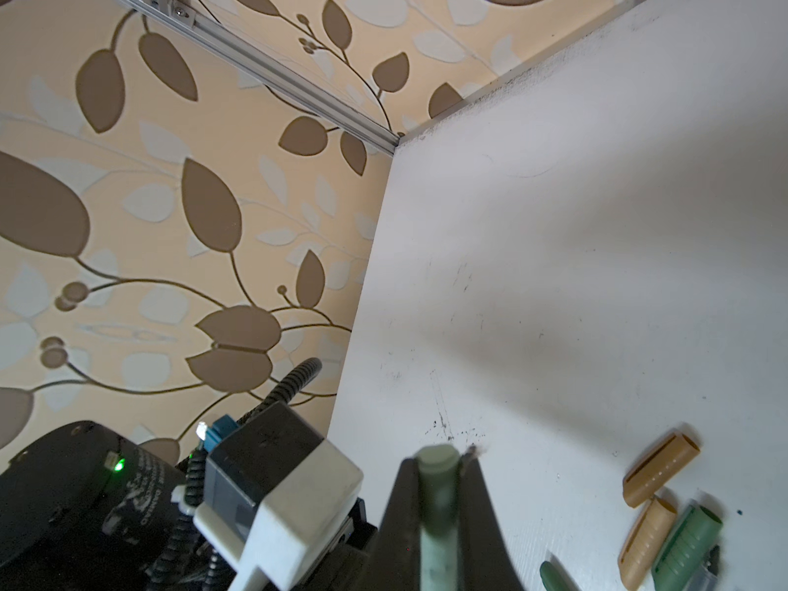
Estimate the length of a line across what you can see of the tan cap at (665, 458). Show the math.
Real size ≈ 5.8 cm
Endpoints: (624, 497), (689, 438)
Size in the image = √((689 - 624)² + (497 - 438)²) = 88 px
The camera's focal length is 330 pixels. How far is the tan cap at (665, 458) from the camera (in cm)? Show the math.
Distance = focal length · real size / size in the image = 330 · 5.8 / 88 = 21.8 cm
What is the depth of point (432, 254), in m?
0.500
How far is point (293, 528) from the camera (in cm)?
10.1
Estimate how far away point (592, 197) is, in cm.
31.1
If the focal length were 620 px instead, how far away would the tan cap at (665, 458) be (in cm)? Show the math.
Distance = focal length · real size / size in the image = 620 · 5.8 / 88 = 40.9 cm
